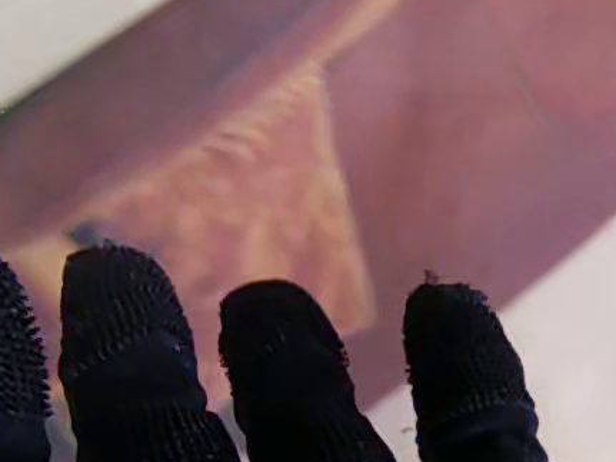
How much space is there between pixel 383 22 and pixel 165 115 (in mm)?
205

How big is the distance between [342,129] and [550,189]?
0.20m

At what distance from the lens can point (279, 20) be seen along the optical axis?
27.59 inches

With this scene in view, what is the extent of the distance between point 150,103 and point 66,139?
0.247 feet

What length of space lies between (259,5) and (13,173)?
248 mm

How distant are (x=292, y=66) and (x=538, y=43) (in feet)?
0.72

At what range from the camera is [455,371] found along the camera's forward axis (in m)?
0.12

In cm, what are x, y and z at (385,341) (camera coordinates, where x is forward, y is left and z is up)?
(72.0, -7.3, -10.2)

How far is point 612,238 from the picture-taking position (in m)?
0.68

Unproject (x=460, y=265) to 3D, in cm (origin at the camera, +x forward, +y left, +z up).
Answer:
(71.3, -14.3, -3.2)

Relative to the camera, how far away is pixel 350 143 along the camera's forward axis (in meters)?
0.72

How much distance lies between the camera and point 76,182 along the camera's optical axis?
0.71 meters

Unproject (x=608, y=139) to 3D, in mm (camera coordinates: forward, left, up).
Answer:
(697, -276, 85)

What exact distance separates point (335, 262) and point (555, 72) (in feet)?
0.87

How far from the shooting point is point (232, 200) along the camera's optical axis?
28.37 inches

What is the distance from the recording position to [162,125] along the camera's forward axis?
0.71 m

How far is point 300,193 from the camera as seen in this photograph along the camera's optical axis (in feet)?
2.37

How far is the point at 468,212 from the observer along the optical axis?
28.06 inches
